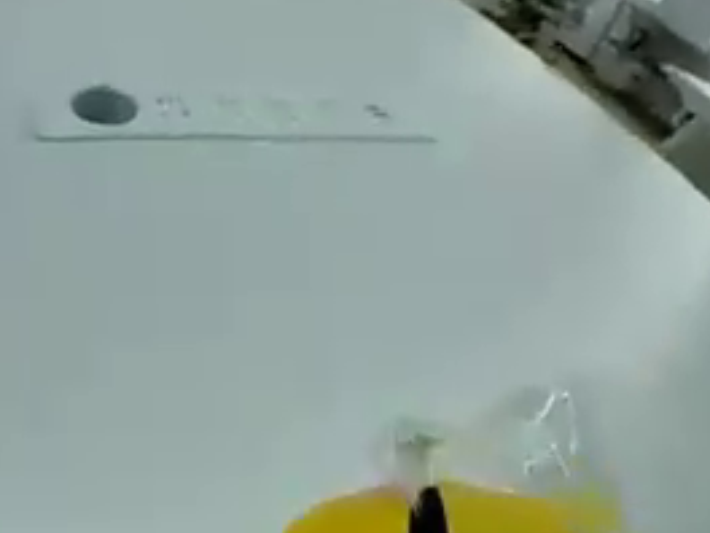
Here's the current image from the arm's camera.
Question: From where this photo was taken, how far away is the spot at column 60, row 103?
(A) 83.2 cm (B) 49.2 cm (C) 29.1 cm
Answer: (C)

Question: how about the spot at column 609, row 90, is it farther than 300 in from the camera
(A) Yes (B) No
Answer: (B)

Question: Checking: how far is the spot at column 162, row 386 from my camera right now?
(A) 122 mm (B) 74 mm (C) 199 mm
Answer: (C)

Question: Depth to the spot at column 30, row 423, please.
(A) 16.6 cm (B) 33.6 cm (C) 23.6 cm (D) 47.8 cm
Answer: (A)

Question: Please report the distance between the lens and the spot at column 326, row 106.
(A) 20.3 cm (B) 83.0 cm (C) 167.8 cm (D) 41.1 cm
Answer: (D)

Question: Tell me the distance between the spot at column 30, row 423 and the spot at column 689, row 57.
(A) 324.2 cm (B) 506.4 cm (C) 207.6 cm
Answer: (B)

